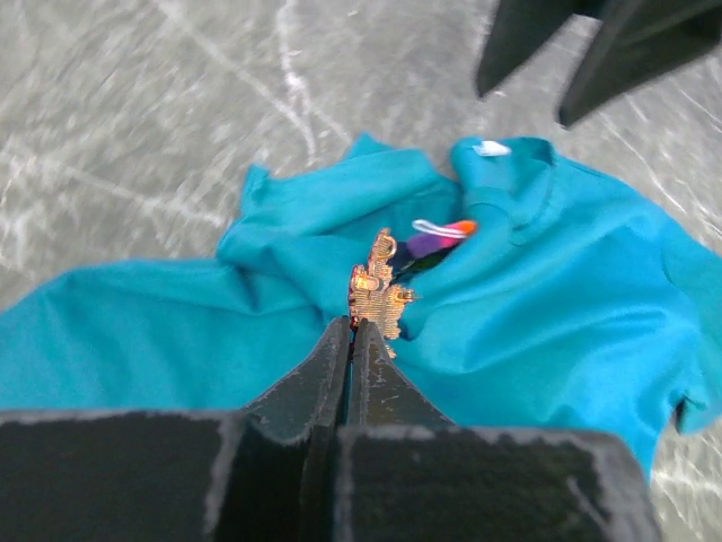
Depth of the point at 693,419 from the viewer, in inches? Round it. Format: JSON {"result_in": 13}
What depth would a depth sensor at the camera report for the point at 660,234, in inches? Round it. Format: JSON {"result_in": 16}
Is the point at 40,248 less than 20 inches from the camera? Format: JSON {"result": true}
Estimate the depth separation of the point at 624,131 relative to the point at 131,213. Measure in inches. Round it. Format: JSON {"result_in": 5}
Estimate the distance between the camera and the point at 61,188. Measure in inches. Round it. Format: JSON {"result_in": 13}
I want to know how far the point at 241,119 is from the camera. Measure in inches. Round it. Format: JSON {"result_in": 15}
